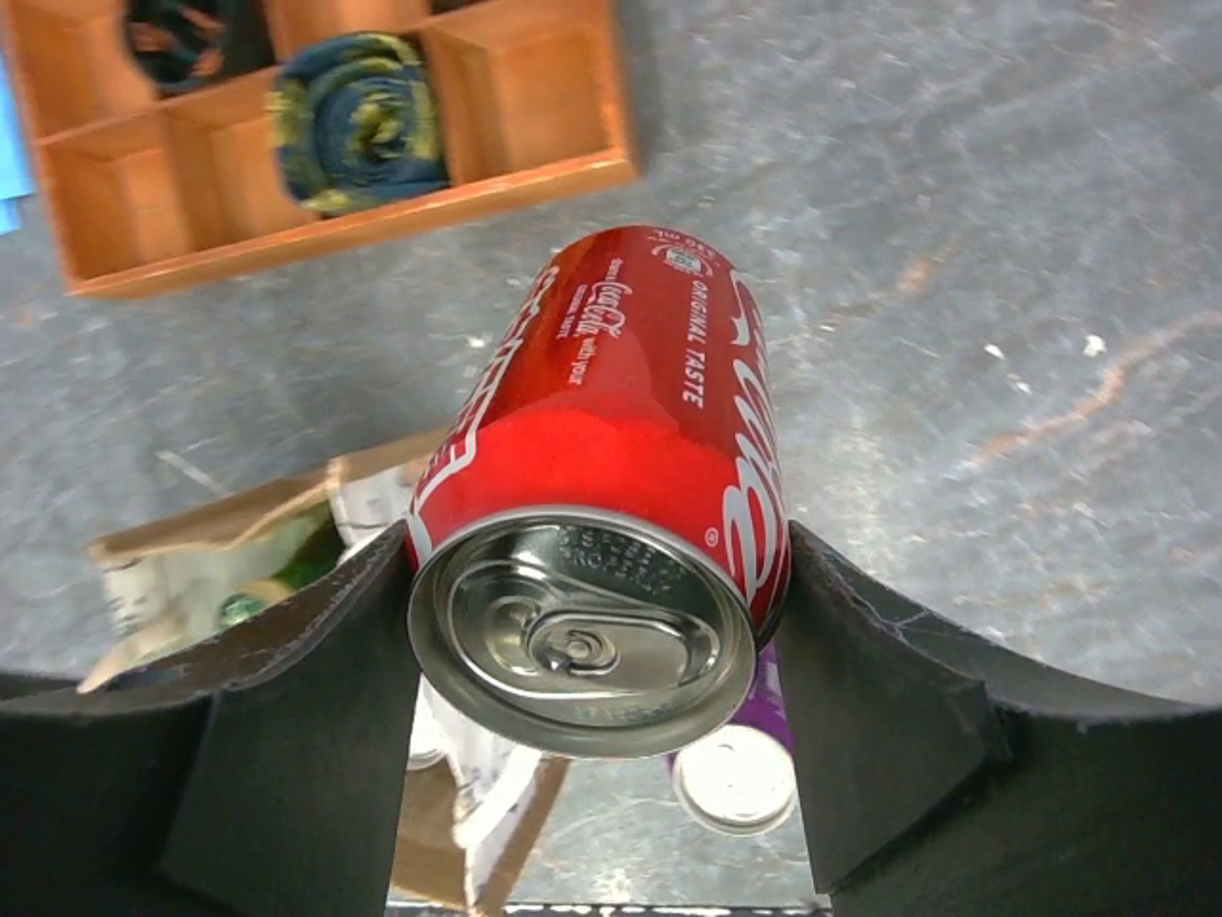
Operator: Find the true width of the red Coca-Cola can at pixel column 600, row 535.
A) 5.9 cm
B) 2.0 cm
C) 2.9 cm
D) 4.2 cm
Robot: A
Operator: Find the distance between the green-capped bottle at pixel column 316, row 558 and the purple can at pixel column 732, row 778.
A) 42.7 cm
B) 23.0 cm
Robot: B
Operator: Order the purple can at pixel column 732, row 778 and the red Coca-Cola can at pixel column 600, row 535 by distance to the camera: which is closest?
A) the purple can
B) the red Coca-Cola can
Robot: B
